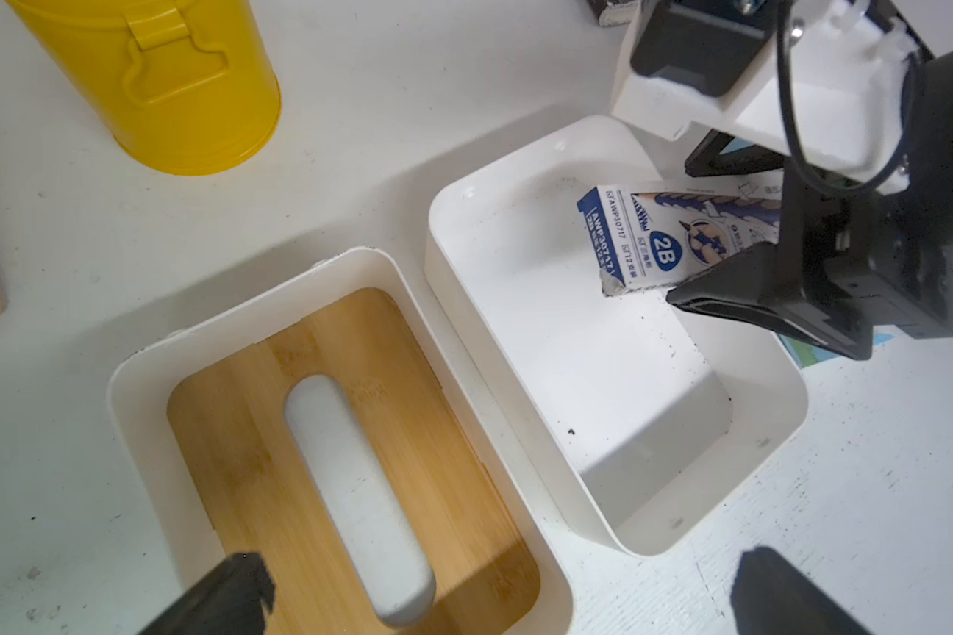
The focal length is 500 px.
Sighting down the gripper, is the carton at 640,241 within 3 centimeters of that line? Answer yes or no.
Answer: No.
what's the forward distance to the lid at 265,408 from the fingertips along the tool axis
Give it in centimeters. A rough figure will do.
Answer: Measured along the approach axis, the fingertips are short of the lid at 265,408 by 13 centimeters.
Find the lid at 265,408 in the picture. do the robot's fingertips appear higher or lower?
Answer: In the picture, the robot's fingertips appear lower than the lid at 265,408.
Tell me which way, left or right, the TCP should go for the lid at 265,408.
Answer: Measured against the claw, the lid at 265,408 lies left.
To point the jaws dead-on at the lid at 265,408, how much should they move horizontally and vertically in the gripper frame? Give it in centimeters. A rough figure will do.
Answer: The sideways and vertical offset from the gripper's axis to the lid at 265,408 is 11 centimeters to the left and 7 centimeters down.
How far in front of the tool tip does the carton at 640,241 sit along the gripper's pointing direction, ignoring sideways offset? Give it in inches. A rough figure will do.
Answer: In the gripper's forward direction, the gap from the tips to the carton at 640,241 measures 6 inches.
